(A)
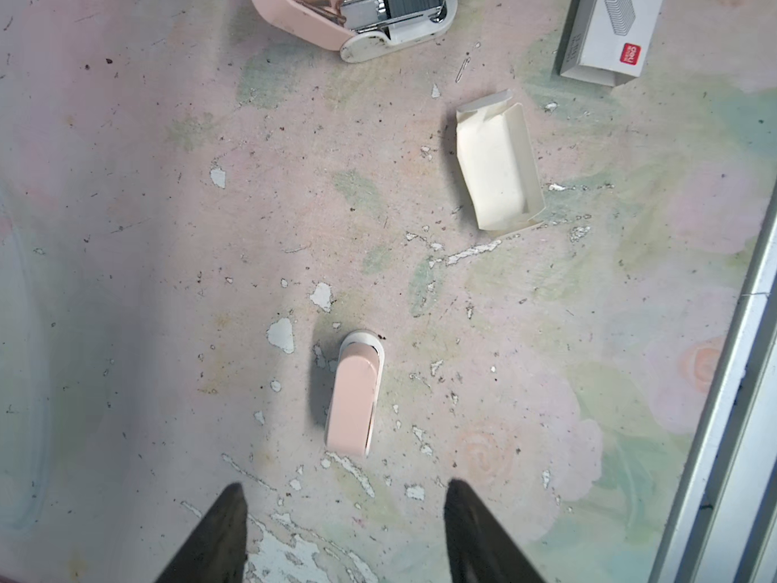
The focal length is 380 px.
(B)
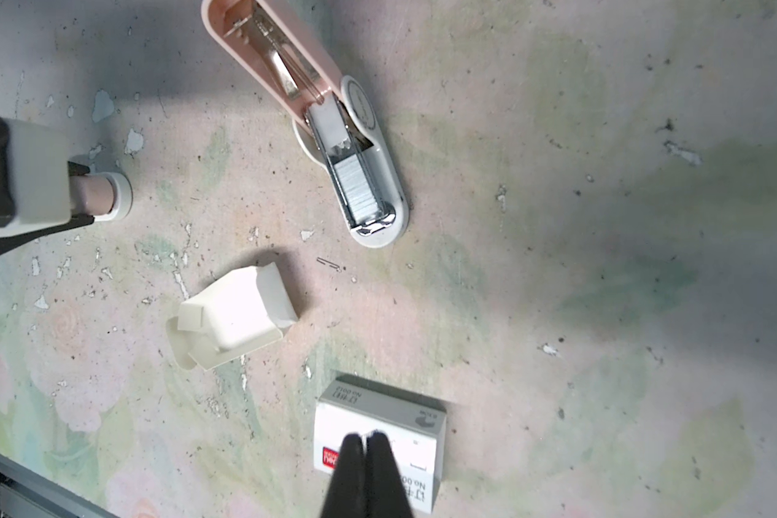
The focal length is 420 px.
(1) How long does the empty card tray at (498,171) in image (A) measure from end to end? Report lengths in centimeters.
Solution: 7.0cm end to end.
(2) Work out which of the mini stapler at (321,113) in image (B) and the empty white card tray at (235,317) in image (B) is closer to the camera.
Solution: The mini stapler is nearer the lens.
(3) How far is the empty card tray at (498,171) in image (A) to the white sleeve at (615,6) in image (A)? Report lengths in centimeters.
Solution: Around 8.7cm, point to point.
